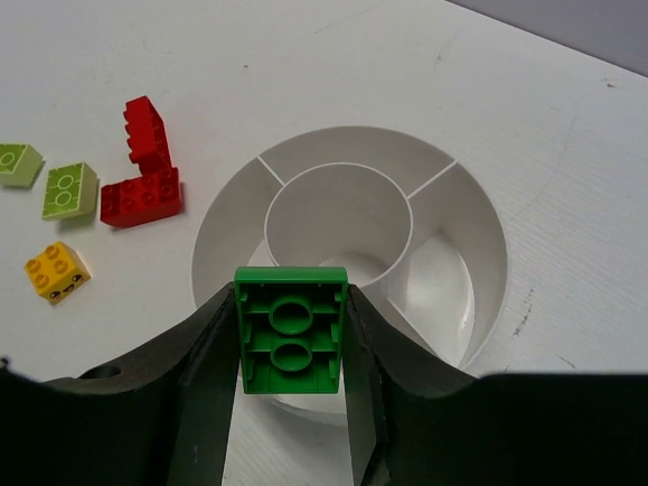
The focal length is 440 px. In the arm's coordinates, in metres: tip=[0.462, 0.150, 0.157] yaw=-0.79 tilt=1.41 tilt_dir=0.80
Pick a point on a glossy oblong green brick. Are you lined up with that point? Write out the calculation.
Glossy oblong green brick: pixel (13, 166)
Going straight down, the gripper lands at: (292, 295)
Gap right in the picture ≈ -0.267 m
Gap up in the picture ≈ 0.182 m
Picture right, in the arm's axes = (cos(yaw), sin(yaw)) = (cos(-0.79), sin(-0.79)) = (0.704, -0.710)
Picture up, in the arm's axes = (-sin(yaw), cos(yaw)) = (0.710, 0.704)
Move = gap right × picture right + gap up × picture up = -0.267 × (0.704, -0.710) + 0.182 × (0.710, 0.704) = (-0.059, 0.318) m
New position = tip + move = (0.462, 0.150) + (-0.059, 0.318) = (0.403, 0.468) m
Length of the move = √((-0.059)² + 0.318²) = 0.323 m
Lined up (within 0.02 m)? 0.323 ≥ 0.02, so no
